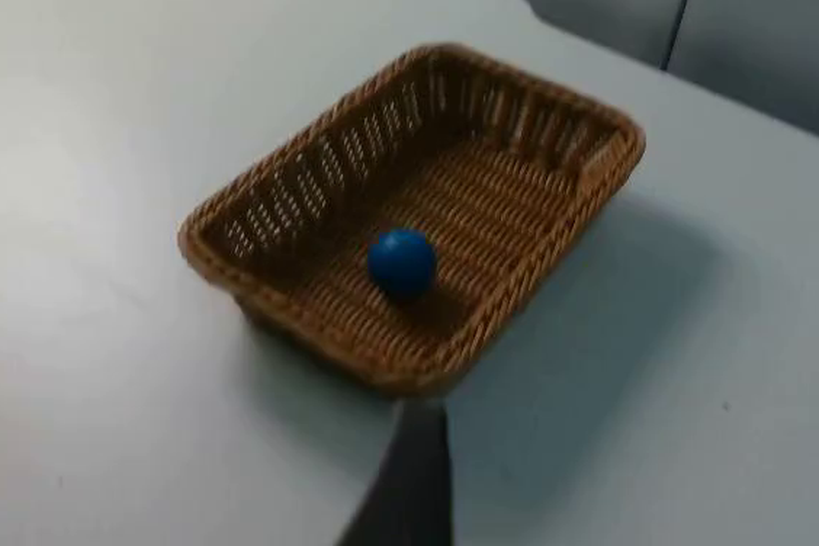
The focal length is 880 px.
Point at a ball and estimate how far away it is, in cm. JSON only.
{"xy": [401, 259], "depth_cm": 53.8}
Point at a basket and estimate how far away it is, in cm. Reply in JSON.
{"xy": [301, 138], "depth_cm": 58.9}
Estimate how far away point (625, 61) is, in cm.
76.2
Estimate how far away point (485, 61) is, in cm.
66.0
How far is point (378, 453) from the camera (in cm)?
48.6
